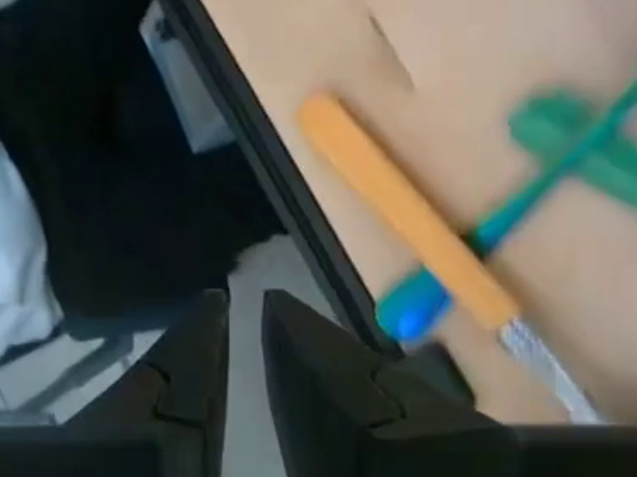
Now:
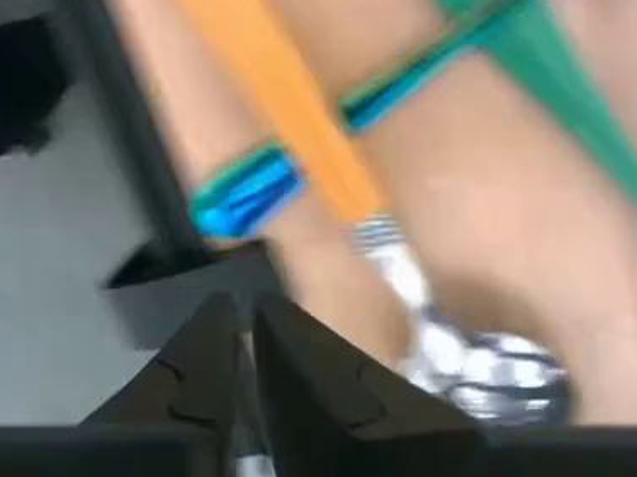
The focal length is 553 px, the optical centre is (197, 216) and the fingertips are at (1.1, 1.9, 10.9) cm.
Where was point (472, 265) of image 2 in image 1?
[630, 369]
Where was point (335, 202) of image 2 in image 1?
[476, 312]
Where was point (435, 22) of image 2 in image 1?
[534, 164]
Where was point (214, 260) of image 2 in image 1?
[399, 358]
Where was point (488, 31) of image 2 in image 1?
[580, 165]
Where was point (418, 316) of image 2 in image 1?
[578, 414]
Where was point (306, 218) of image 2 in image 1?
[466, 325]
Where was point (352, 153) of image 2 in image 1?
[482, 271]
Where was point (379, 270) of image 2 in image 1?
[535, 372]
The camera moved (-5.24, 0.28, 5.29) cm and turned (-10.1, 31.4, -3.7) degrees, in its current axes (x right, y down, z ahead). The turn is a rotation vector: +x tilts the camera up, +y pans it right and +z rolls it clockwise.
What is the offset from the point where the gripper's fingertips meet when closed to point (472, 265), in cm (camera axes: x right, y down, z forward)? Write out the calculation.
Match in image 1: (630, 369)
Lens distortion: small
Corrected for the turn = (630, 369) rotated by (10.1, -31.4, 3.7) degrees = (251, 259)
Disparity in x = 251 - 472 = -221 px
Pixels from centre = 251 - 197 = 54 px
Depth = (focal length · move right - pixels from centre · move ahead) / disparity = (553 · (-5.24) - 54 · 5.29) / (-221) = (-2897.72 - 285.66) / (-221) = -3183.38 / (-221) = 14.4 cm
Right of the camera = (x - centre x) · depth / focal length = (472 - 197) · 14.4 / 553 = 7.2 cm
Down from the camera = (y - centre y) · depth / focal length = (265 - 216) · 14.4 / 553 = 1.3 cm
Offset = (right, down, depth) - fingertips = (7.2, 1.3, 14.4) - (1.1, 1.9, 10.9) = (6.1, -0.6, 3.5) cm
Would the fingertips close on that exact spot? no
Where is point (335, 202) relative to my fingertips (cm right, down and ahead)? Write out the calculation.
Match in image 1: (476, 312)
Lens distortion: small
Corrected for the turn = (476, 312) rotated by (10.1, -31.4, 3.7) degrees = (147, 213)
Disparity in x = 147 - 335 = -188 px
Pixels from centre = 147 - 197 = -50 px
Depth = (focal length · move right - pixels from centre · move ahead) / disparity = (553 · (-5.24) - (-50) · 5.29) / (-188) = (-2897.72 - (-264.5)) / (-188) = -2633.22 / (-188) = 14.0 cm
Right of the camera = (x - centre x) · depth / focal length = (335 - 197) · 14.0 / 553 = 3.5 cm
Down from the camera = (y - centre y) · depth / focal length = (202 - 216) · 14.0 / 553 = -0.4 cm
Offset = (right, down, depth) - fingertips = (3.5, -0.4, 14.0) - (1.1, 1.9, 10.9) = (2.4, -2.3, 3.1) cm
Would the fingertips close on that exact spot? no
